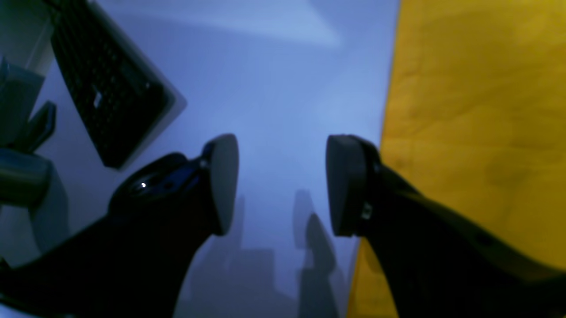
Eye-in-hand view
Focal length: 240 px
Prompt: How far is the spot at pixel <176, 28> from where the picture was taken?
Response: 38.1 cm

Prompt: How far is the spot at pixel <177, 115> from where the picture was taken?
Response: 31.5 cm

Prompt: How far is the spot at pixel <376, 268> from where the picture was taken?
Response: 17.0 cm

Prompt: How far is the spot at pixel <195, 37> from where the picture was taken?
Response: 35.1 cm

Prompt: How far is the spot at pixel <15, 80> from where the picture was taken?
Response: 95.4 cm

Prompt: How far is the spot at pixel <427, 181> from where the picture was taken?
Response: 16.9 cm

